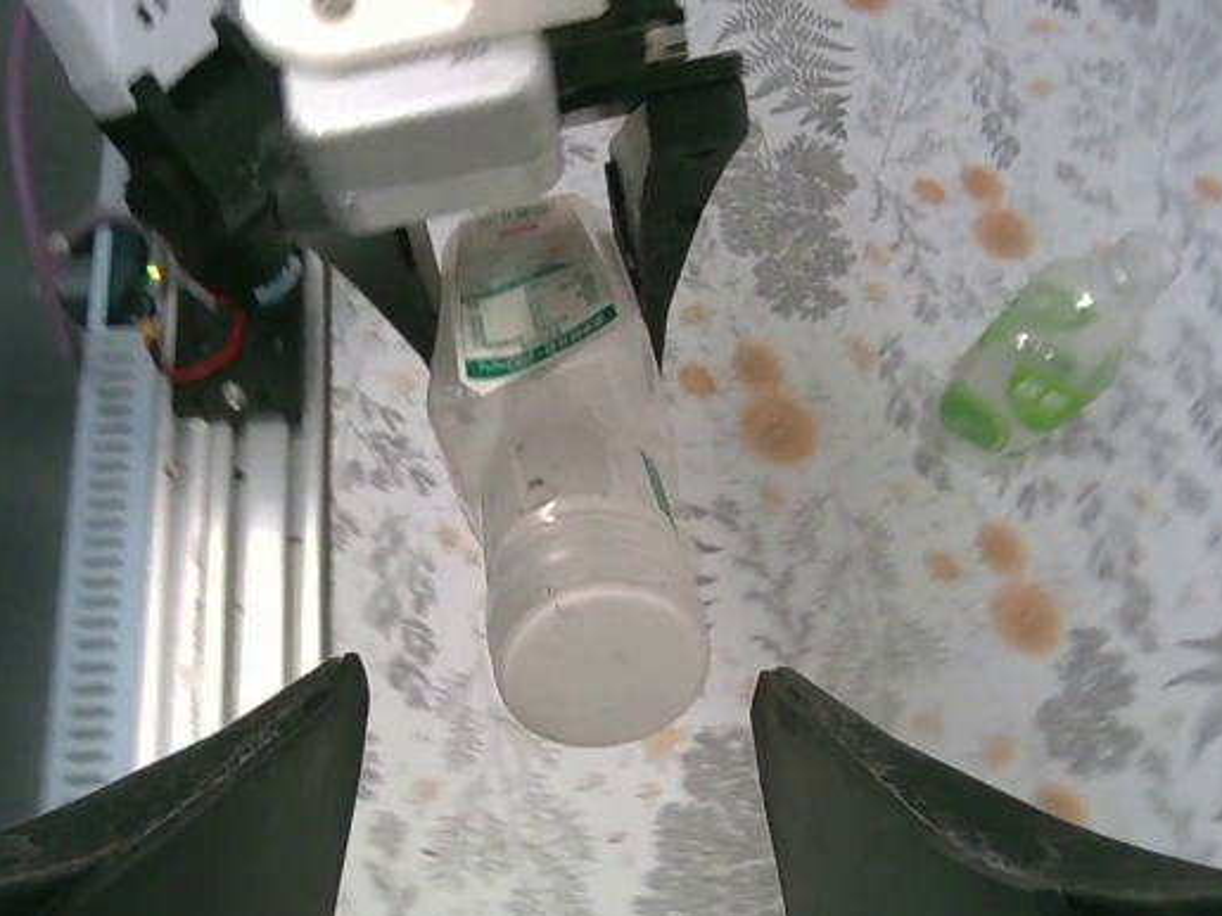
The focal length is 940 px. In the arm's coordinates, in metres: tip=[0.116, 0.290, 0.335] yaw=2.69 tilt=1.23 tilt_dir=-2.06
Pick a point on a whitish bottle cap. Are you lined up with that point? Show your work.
Whitish bottle cap: at (594, 641)
Spot straight below the gripper: (548, 710)
Offset right in the picture ≈ 0.007 m
Offset up in the picture ≈ 0.010 m
Picture right, in the arm's axes = (cos(yaw), sin(yaw)) = (cos(2.69), sin(2.69)) = (-0.900, 0.436)
Picture up, in the arm's axes = (-sin(yaw), cos(yaw)) = (-0.436, -0.900)
Move = offset right × picture right + offset up × picture up = 0.007 × (-0.900, 0.436) + 0.010 × (-0.436, -0.900) = (-0.011, -0.006) m
Target = tip + move = (0.116, 0.290) + (-0.011, -0.006) = (0.105, 0.284) m
Distance to move = √((-0.011)² + (-0.006)²) = 0.013 m
Lined up (within 0.02 m)? 0.013 < 0.02, so yes
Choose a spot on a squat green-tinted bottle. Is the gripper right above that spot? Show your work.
Squat green-tinted bottle: at (1040, 357)
Spot straight below the gripper: (548, 710)
Offset right in the picture ≈ 0.252 m
Offset up in the picture ≈ 0.219 m
Picture right, in the arm's axes = (cos(yaw), sin(yaw)) = (cos(2.69), sin(2.69)) = (-0.900, 0.436)
Picture up, in the arm's axes = (-sin(yaw), cos(yaw)) = (-0.436, -0.900)
Move = offset right × picture right + offset up × picture up = 0.252 × (-0.900, 0.436) + 0.219 × (-0.436, -0.900) = (-0.322, -0.087) m
Target = tip + move = (0.116, 0.290) + (-0.322, -0.087) = (-0.206, 0.203) m
Distance to move = √((-0.322)² + (-0.087)²) = 0.334 m
Lined up (within 0.02 m)? 0.334 ≥ 0.02, so no
